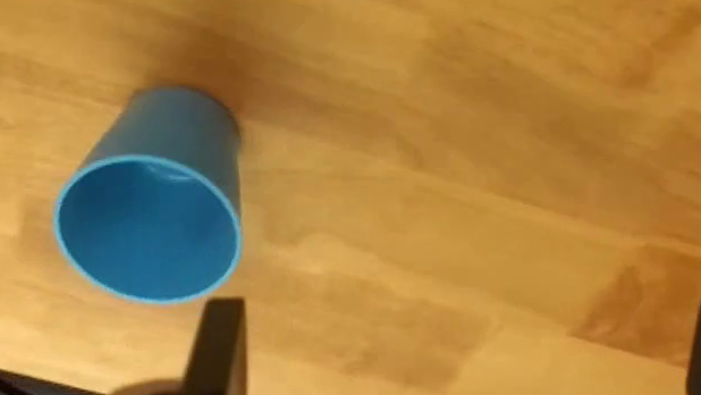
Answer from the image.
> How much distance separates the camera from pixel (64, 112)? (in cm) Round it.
About 41 centimetres.
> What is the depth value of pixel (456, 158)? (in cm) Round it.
It's 42 centimetres away.
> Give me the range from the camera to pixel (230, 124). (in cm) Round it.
About 40 centimetres.
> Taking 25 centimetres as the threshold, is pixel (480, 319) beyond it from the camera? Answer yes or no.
Yes
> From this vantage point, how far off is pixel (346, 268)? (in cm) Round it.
Roughly 46 centimetres from the viewpoint.
